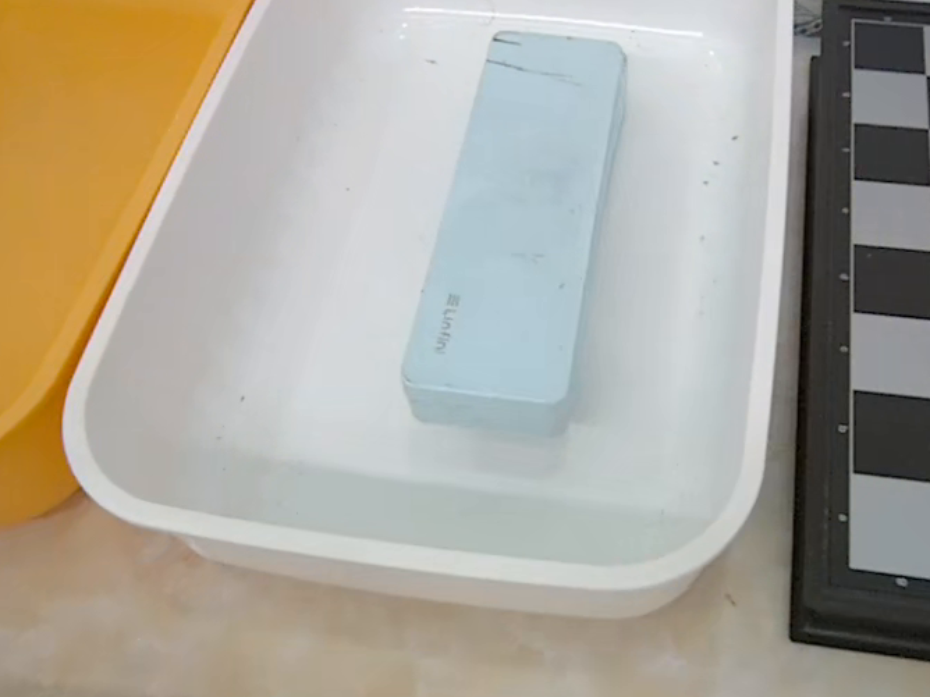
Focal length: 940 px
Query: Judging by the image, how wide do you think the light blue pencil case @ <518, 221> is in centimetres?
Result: around 6.5 centimeters
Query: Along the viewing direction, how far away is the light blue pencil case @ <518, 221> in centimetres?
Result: around 39.2 centimeters
